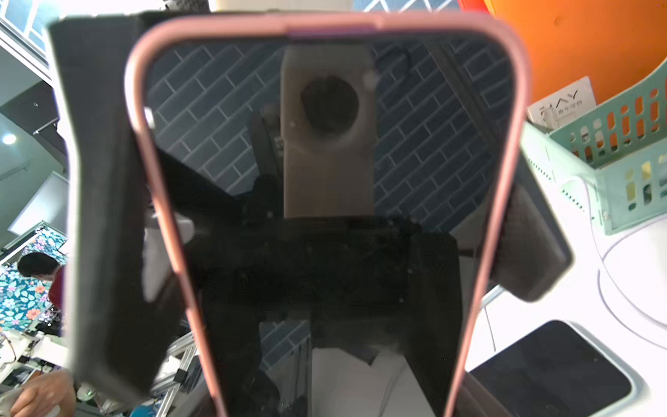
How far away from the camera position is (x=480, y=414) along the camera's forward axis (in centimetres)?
6.8

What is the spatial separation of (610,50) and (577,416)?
336 mm

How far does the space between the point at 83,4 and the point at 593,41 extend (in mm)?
798

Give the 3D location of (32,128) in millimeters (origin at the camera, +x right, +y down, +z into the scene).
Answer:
(-721, -178, 611)

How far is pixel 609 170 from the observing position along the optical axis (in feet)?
0.787

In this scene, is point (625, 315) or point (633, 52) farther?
point (633, 52)

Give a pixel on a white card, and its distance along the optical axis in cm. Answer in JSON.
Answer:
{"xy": [562, 101], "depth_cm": 32.2}

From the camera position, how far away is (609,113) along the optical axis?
0.956ft

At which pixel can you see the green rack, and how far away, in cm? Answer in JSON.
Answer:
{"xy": [634, 173], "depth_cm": 24.1}

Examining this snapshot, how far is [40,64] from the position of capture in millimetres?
541

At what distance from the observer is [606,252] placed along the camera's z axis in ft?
0.900

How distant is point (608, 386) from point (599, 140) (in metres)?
0.245

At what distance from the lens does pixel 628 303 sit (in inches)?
9.38

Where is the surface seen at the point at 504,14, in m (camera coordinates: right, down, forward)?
(0.192, -0.203, 0.302)

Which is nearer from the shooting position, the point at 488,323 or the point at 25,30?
the point at 488,323

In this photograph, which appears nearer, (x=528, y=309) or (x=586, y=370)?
(x=586, y=370)

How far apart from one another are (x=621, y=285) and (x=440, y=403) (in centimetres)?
30.0

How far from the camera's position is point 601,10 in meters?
0.271

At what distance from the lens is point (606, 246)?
0.913 ft
